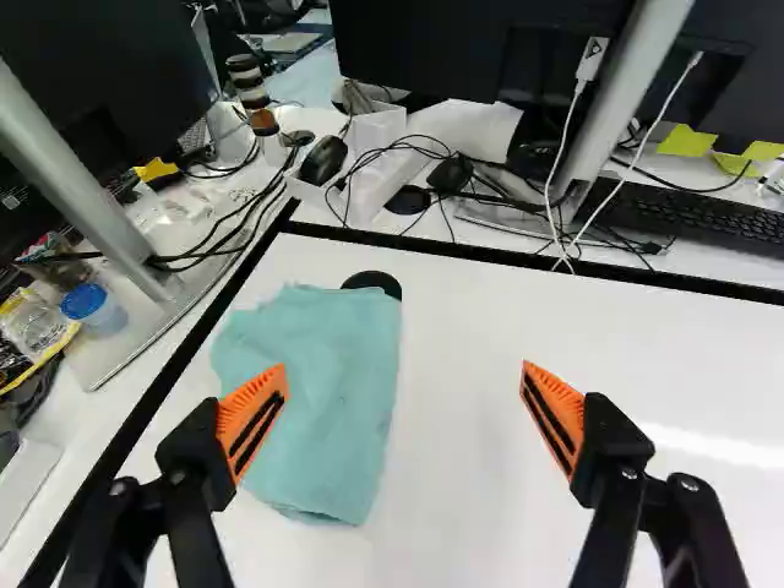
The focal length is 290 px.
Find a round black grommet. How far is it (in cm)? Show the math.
Pixel: (374, 283)
Edge pixels: (349, 277), (401, 288)
Size in pixels = √((401 - 349)² + (288 - 277)²) = 53 px
True size ≈ 7.5 cm
Depth = focal length · true size / size in pixels = 290 · 7.5 / 53 = 41.0 cm
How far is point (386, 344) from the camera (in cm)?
33.9
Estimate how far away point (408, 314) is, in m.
0.374
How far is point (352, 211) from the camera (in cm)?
46.1
